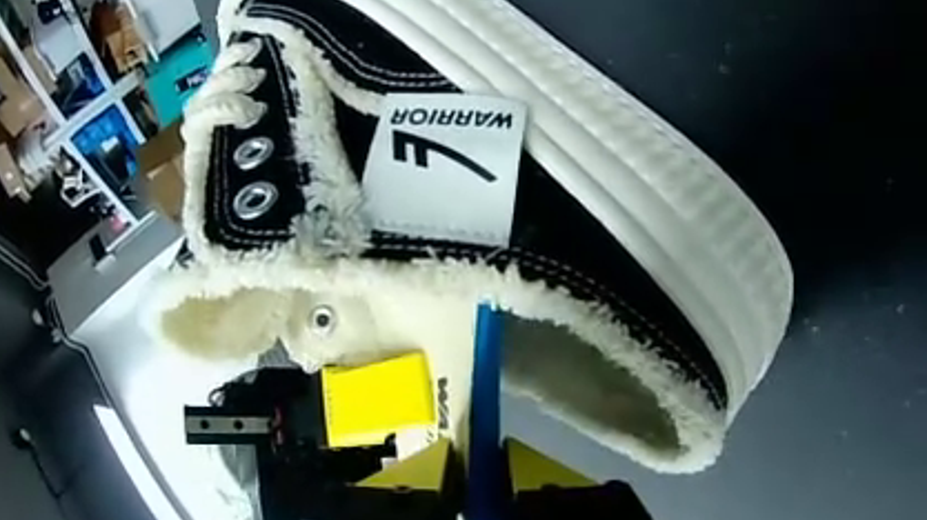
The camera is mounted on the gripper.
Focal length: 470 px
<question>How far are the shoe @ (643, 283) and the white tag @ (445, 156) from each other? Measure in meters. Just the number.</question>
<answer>0.050</answer>
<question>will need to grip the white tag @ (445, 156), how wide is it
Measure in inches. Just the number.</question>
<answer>1.3</answer>
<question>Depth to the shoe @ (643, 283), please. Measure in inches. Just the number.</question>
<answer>3.6</answer>
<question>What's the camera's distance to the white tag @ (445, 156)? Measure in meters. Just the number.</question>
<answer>0.101</answer>
